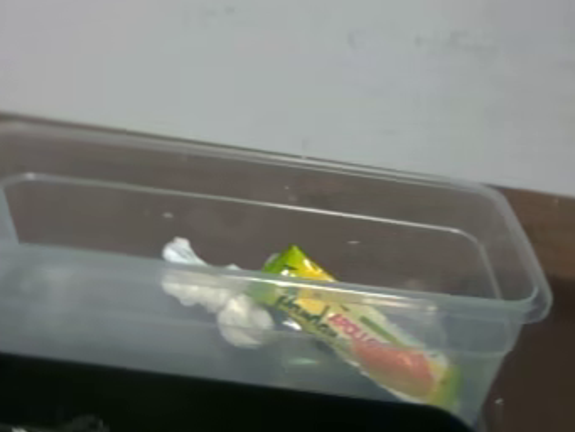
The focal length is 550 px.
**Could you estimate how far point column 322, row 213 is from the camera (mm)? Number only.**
360

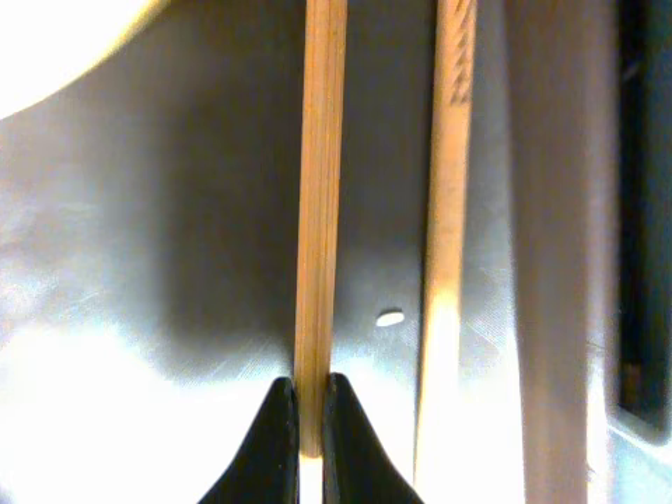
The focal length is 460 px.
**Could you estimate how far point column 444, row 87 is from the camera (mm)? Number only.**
101

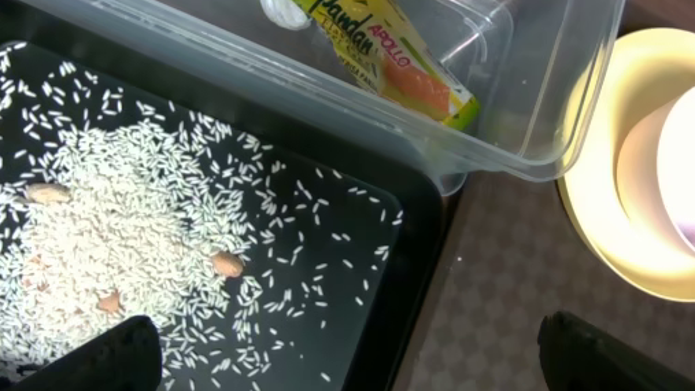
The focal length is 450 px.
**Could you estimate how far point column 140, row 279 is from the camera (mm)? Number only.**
245

